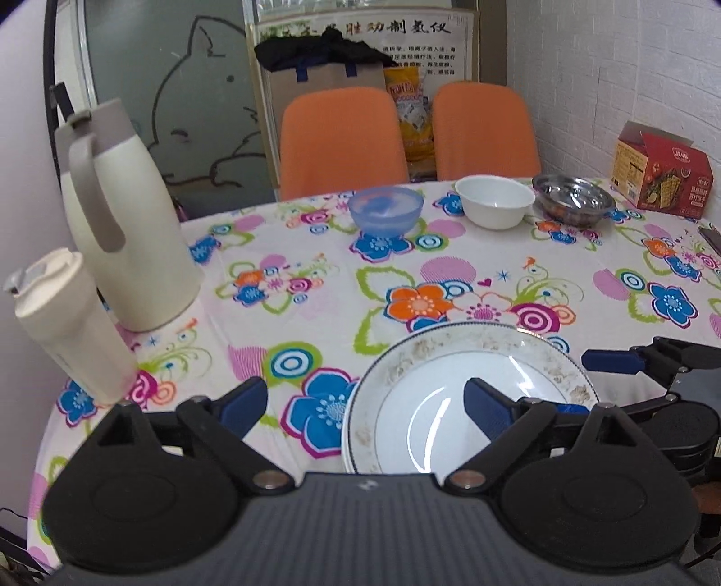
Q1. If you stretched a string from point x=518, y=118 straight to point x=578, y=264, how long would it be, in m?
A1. As the crow flies, point x=518, y=118 to point x=578, y=264 is 0.825m.

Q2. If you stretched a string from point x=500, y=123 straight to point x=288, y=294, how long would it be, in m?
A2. As the crow flies, point x=500, y=123 to point x=288, y=294 is 0.955m.

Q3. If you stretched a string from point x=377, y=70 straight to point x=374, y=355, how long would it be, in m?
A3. As the crow flies, point x=377, y=70 to point x=374, y=355 is 1.164m.

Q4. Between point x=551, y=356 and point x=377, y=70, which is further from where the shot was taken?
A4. Between point x=377, y=70 and point x=551, y=356, the one lying at greater depth is point x=377, y=70.

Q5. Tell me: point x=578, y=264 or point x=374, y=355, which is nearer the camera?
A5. In this photo, of point x=578, y=264 and point x=374, y=355, the one closer to the camera is point x=374, y=355.

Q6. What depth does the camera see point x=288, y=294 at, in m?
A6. The picture puts point x=288, y=294 at a depth of 0.371m.

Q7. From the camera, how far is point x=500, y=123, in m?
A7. Point x=500, y=123 is at a depth of 0.936m.

